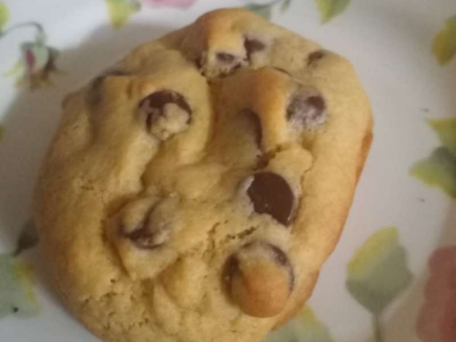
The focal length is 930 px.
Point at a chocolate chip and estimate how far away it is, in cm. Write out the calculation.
Position in the image: (259, 279)
Edge pixels: (249, 242), (270, 316)
Span in pixels = sqrt((270 - 249)**2 + (316 - 242)**2) = 77 px
Real span ~ 1.3 cm
Distance from the camera = focal length * real span / span in pixels = 930 * 1.3 / 77 = 15.7 cm
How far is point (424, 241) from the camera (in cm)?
18.6
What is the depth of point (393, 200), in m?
0.190
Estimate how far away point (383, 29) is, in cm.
20.6
